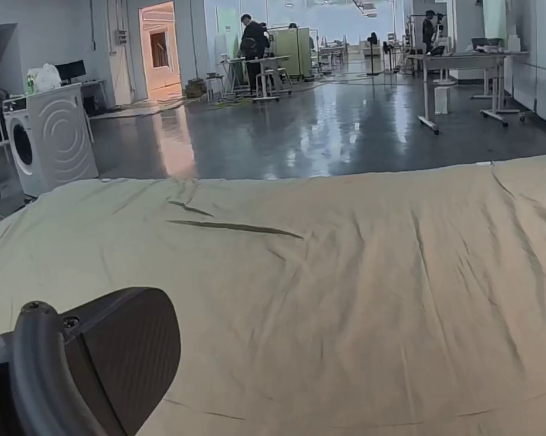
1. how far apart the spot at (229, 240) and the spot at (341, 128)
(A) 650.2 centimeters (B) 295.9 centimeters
(B) 295.9 centimeters
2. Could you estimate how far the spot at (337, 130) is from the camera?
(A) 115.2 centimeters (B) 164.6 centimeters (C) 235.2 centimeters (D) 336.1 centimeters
(D) 336.1 centimeters
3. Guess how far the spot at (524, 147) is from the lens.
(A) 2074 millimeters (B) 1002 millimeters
(A) 2074 millimeters
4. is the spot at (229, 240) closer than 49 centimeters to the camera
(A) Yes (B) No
(B) No
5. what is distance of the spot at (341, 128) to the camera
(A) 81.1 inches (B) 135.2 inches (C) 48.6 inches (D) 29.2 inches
(B) 135.2 inches
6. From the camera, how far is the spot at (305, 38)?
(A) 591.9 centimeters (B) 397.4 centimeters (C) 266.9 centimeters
(A) 591.9 centimeters
